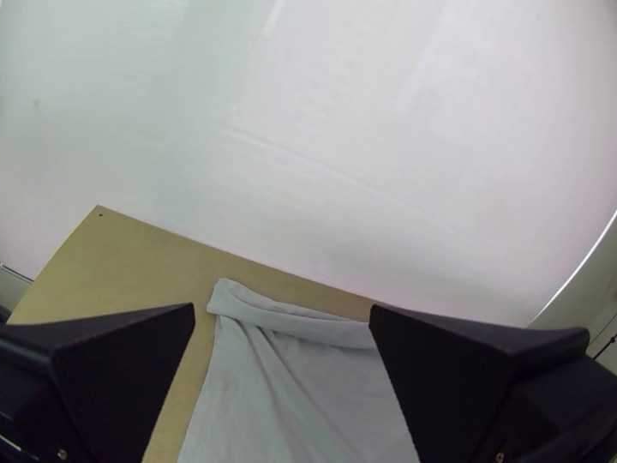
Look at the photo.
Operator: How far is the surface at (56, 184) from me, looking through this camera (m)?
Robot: 0.44 meters
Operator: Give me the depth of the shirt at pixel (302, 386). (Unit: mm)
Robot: 400 millimeters
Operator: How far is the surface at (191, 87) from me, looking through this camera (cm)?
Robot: 40 centimeters
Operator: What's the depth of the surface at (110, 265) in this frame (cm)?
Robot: 40 centimeters
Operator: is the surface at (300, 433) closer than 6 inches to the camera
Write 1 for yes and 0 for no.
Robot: 0
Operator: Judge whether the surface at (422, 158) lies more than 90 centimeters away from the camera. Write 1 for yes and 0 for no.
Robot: 0
